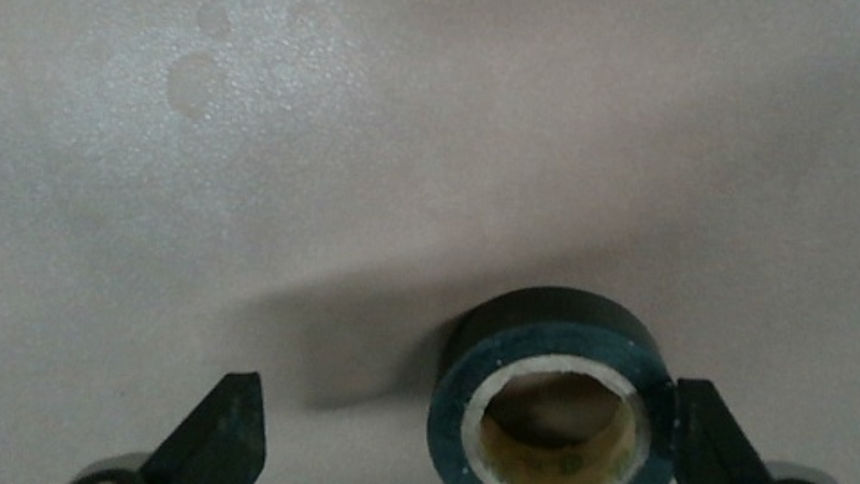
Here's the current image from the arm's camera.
how far should the hand go to the side and up or down to be in front of the black tape roll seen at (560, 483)
Report lengths in inches.
right 0.8; down 0.4

